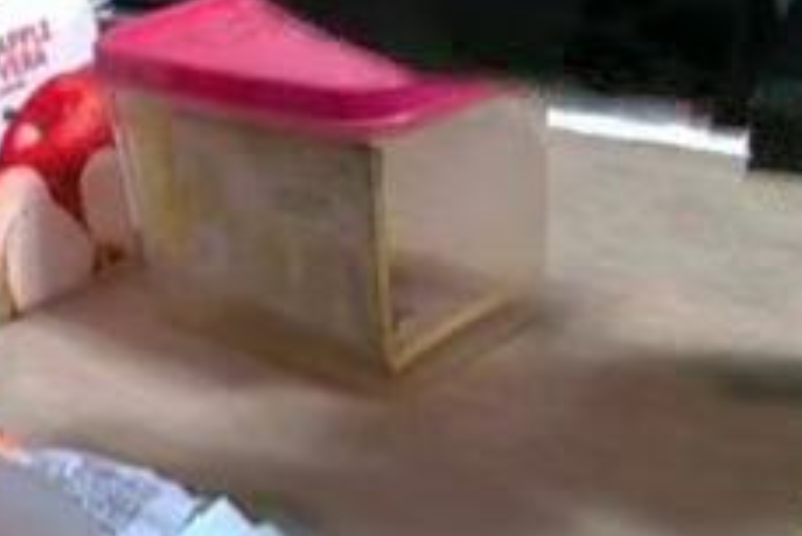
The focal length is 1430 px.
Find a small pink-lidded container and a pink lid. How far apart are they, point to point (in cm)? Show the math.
Small pink-lidded container: pixel (341, 204), depth ≈ 27.4 cm
Pink lid: pixel (222, 50), depth ≈ 28.9 cm
Offset in the image plane ≈ 4.1 cm
Depth offset = 28.9 − 27.4 = 1.5 cm
Straight-line distance = √(offset in the image plane² + depth offset²) = √(4.1² + 1.5²) = 4.4 cm
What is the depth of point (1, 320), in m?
0.35
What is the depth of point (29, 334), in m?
0.34
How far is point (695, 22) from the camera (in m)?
0.18
